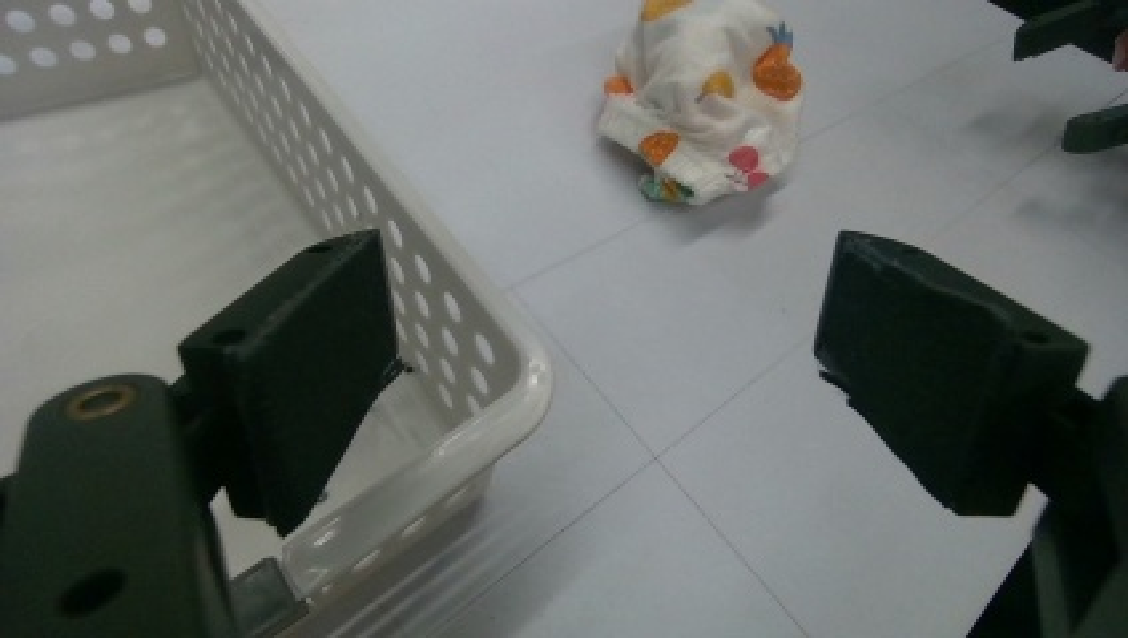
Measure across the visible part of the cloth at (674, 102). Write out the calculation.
Actual size ≈ 10.1 cm
Endpoints: (605, 102), (799, 102)
Apparent size = 799 − 605 = 194 px
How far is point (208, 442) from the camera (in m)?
0.070
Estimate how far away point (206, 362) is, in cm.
6.8
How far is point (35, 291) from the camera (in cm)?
21.0
